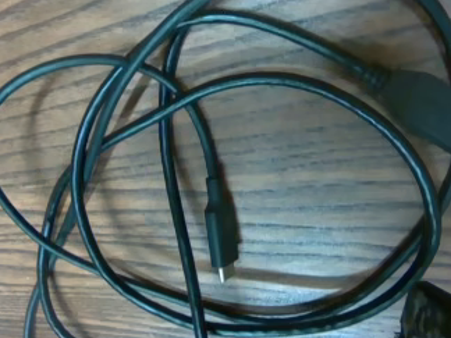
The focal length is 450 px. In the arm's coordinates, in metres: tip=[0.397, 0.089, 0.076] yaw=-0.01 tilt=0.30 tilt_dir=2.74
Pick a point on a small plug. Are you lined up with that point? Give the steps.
Small plug: pixel (222, 221)
Spot straight below the gripper: (246, 164)
Gap right in the image: about -0.007 m
Gap up in the image: about -0.022 m
Image right, in the arm's axes = (cos(yaw), sin(yaw)) = (cos(-0.01), sin(-0.01)) = (1.000, -0.010)
Image up, in the arm's axes = (-sin(yaw), cos(yaw)) = (0.010, 1.000)
Move = gap right * image right + gap up * image up = -0.007 * (1.000, -0.010) + (-0.022) * (0.010, 1.000) = (-0.007, -0.022) m
Target = tip + move = (0.397, 0.089) + (-0.007, -0.022) = (0.390, 0.067) m
Distance to move = sqrt((-0.007)^2 + (-0.022)^2) = 0.023 m
Lined up (within 0.02 m)? 0.023 >= 0.02, so no
